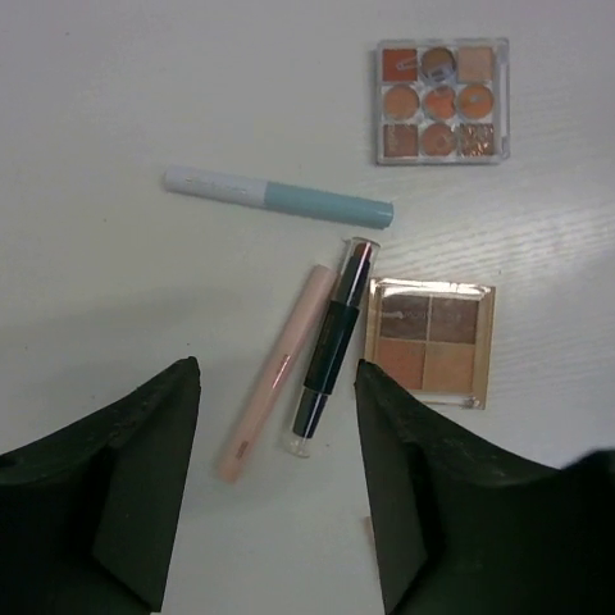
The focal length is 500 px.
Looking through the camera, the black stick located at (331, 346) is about 26.8 centimeters away.
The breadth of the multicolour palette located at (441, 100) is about 7.2 centimeters.
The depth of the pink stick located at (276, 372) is 27.6 centimeters.
